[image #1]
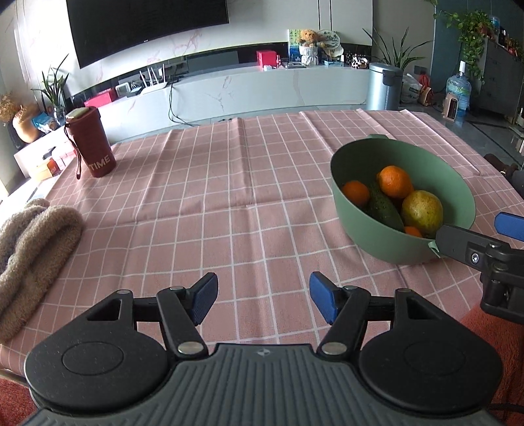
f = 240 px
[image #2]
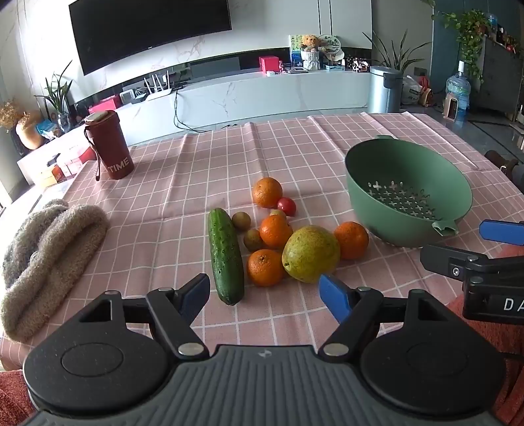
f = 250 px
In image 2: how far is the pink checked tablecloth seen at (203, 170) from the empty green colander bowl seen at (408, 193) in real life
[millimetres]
393 mm.
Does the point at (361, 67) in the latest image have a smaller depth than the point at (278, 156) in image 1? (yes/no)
No.
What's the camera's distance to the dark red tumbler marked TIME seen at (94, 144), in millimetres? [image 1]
417 mm.
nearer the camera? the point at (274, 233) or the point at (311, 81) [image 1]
The point at (274, 233).
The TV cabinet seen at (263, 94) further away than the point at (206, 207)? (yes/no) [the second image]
Yes.
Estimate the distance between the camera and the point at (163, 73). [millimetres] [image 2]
1592 mm.
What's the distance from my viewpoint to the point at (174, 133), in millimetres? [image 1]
569 mm.
